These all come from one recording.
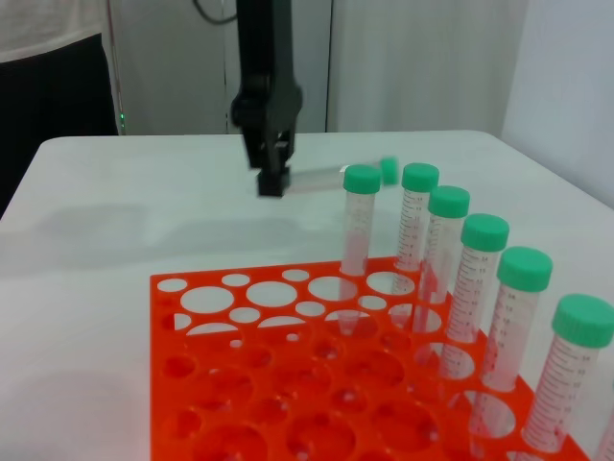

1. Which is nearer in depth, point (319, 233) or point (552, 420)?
point (552, 420)
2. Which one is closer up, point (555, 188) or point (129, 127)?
point (555, 188)
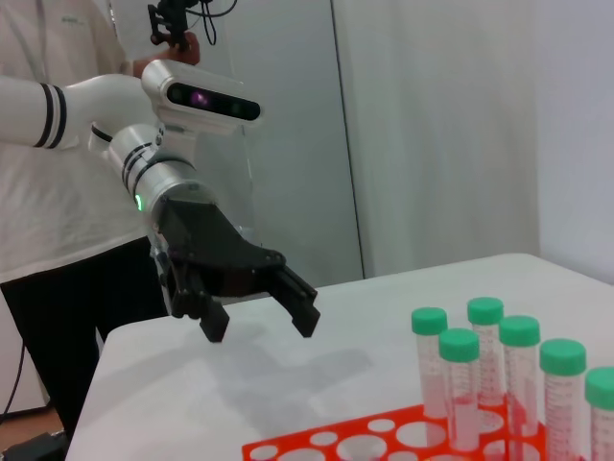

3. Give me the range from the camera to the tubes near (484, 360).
344 millimetres
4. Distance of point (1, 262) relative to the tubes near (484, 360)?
1057 millimetres
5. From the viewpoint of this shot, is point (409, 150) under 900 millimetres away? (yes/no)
no
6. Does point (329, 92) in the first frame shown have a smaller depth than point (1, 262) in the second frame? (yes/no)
no
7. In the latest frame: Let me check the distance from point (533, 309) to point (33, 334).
1008 millimetres
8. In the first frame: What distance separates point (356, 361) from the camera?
291 millimetres
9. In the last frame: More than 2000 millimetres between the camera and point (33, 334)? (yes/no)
no
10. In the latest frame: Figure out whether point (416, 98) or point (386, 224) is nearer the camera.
point (416, 98)
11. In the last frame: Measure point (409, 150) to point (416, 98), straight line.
142 millimetres
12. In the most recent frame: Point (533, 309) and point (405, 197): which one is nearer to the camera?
point (533, 309)
